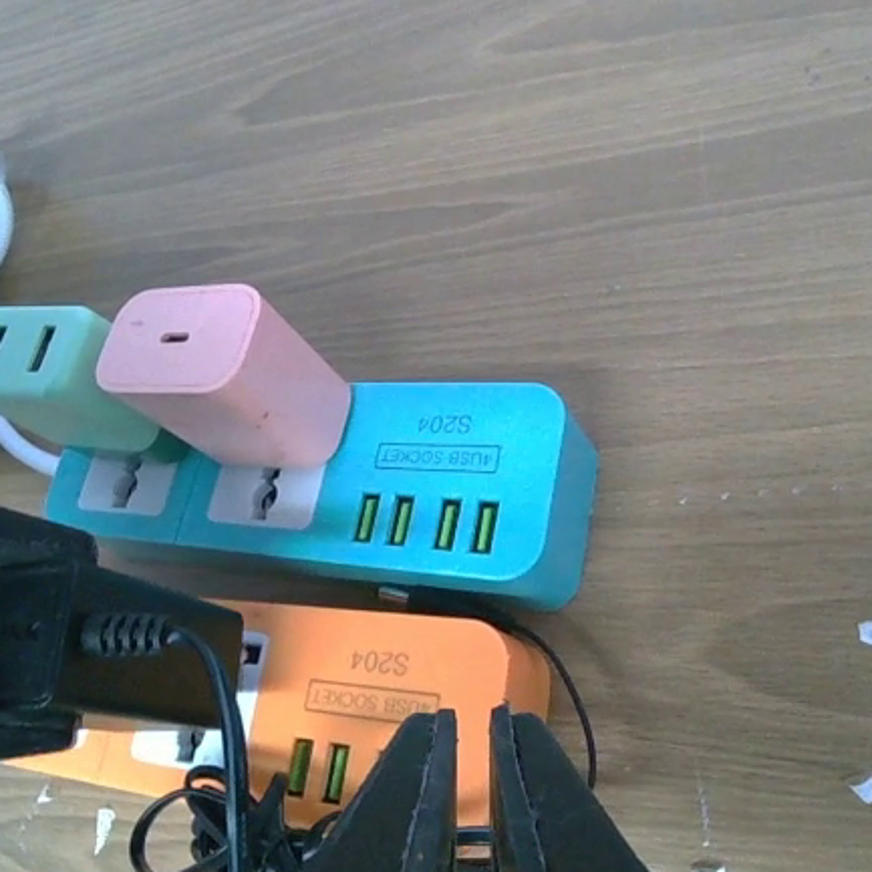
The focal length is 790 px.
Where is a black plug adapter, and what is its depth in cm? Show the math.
Location: (5, 625)
Edges: (72, 712), (81, 561)
Size in the image = √((81 - 72)² + (712 - 561)²) = 151 px
Real size ≈ 2.5 cm
Depth = focal length × real size / size in the image = 790 × 2.5 / 151 = 13.1 cm
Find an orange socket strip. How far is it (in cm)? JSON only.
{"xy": [331, 679], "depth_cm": 17.9}
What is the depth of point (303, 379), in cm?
18.4
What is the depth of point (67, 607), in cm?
13.1
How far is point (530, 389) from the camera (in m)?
0.187
